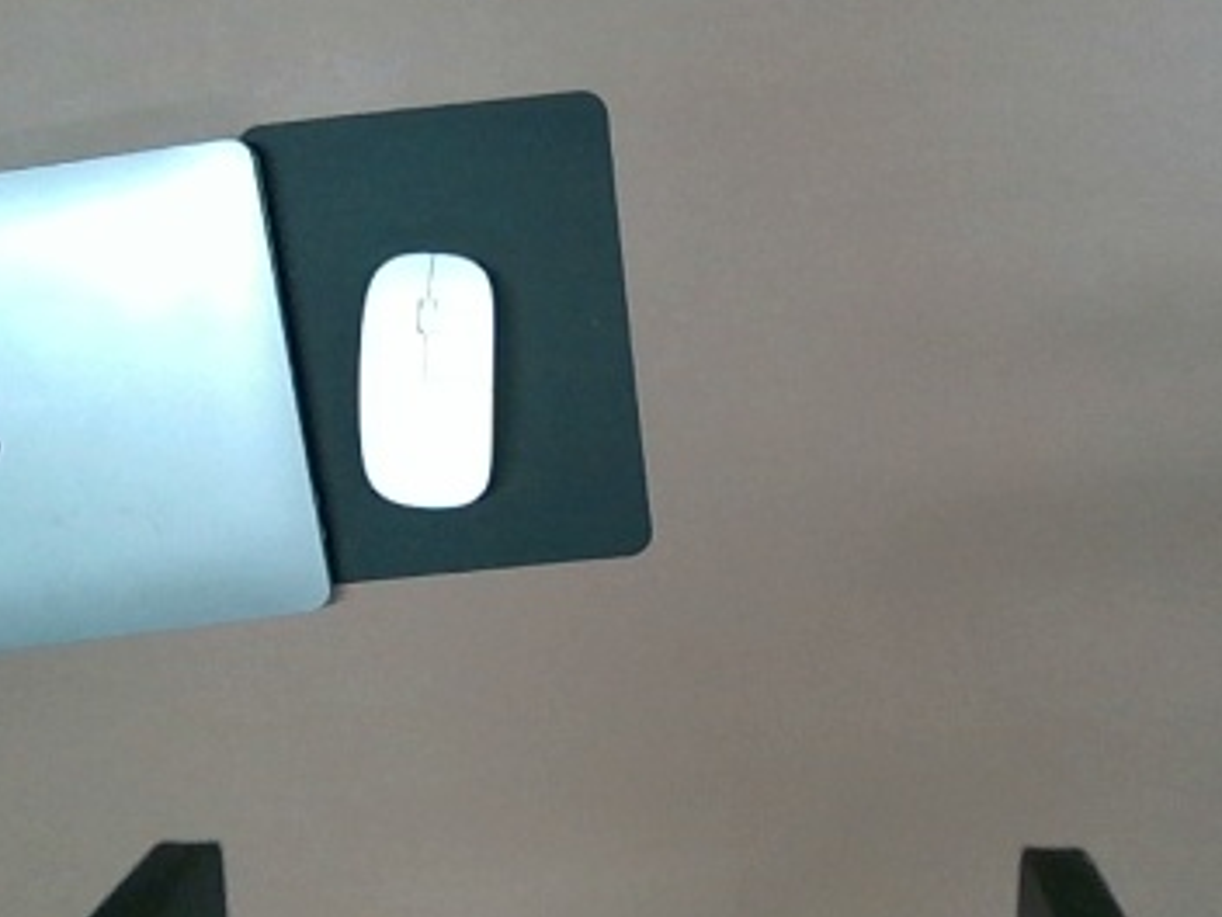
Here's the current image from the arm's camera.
In camera coordinates, the white mouse has a depth of 58 cm.
To grasp the white mouse, the gripper must open about 6 cm.
The object referred to as the white mouse is roughly 11 cm long.
